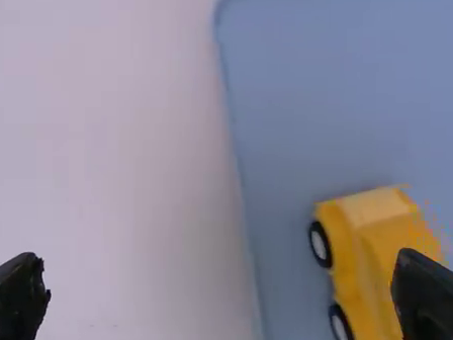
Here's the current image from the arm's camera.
(1) How far to go forward till I'm level with the yellow taxi at [366, 260] in mm?
Solution: 86 millimetres.
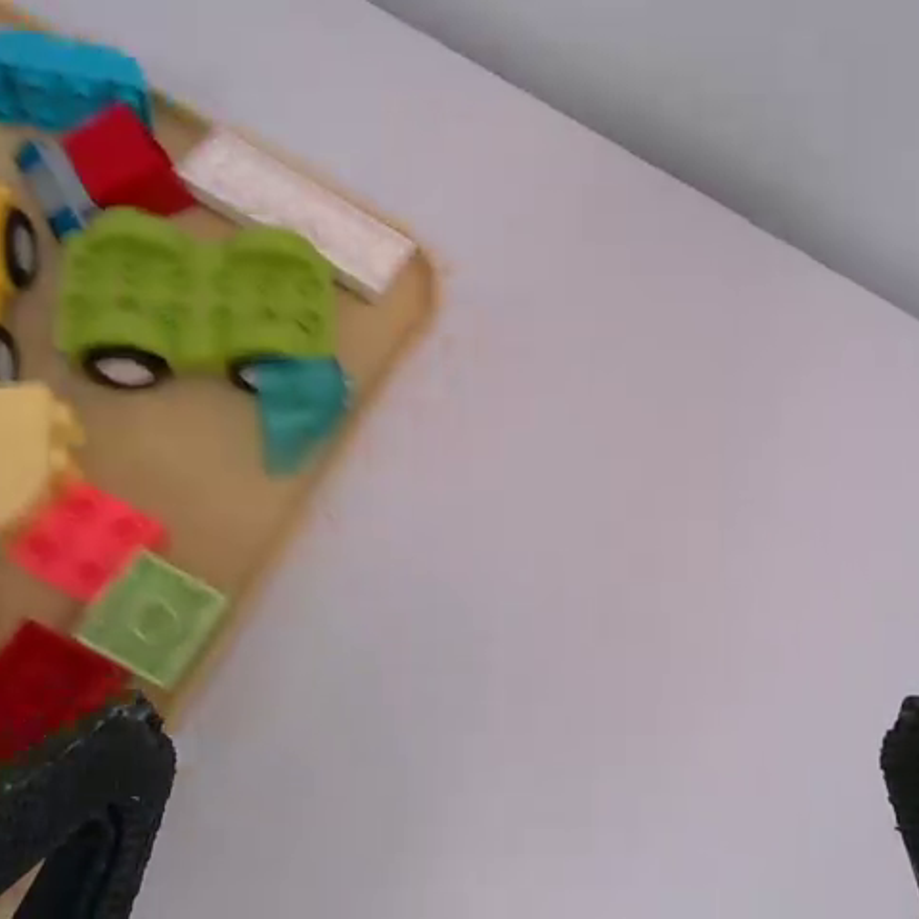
(2) How far to go forward till I'm level with the red block at [25, 715] in mm?
Solution: 89 millimetres.
